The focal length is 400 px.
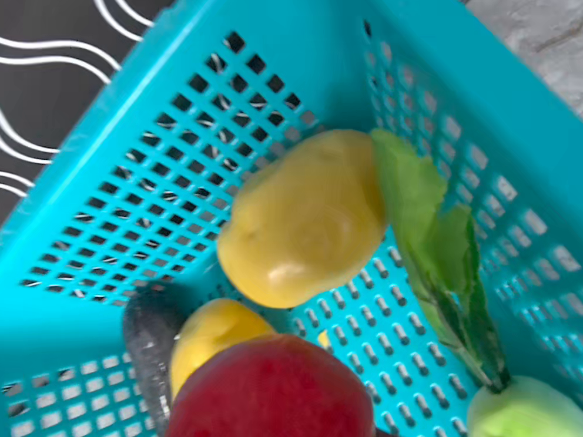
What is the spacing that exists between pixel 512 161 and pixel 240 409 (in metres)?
0.080

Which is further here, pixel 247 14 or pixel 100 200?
pixel 100 200

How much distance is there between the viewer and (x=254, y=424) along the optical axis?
0.074m

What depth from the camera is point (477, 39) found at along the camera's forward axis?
0.325ft

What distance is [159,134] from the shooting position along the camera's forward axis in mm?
171

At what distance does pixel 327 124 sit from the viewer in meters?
0.203

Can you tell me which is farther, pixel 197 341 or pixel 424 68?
pixel 197 341

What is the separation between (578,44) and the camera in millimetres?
184

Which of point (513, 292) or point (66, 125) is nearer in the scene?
point (513, 292)

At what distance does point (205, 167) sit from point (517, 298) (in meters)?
0.144

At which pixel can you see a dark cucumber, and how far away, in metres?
(150, 342), 0.214 metres

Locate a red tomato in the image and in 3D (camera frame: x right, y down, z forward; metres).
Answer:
(261,390), at (-0.006, 0.033, 0.078)

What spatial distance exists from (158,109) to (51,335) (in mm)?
148

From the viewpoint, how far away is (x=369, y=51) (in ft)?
0.480

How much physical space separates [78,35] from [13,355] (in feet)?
0.530

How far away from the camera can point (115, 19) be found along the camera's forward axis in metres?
0.170

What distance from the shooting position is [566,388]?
15.4 centimetres

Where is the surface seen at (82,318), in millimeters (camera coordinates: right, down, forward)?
(-129, 57, 231)

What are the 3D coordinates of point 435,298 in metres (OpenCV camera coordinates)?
(0.049, 0.026, 0.139)
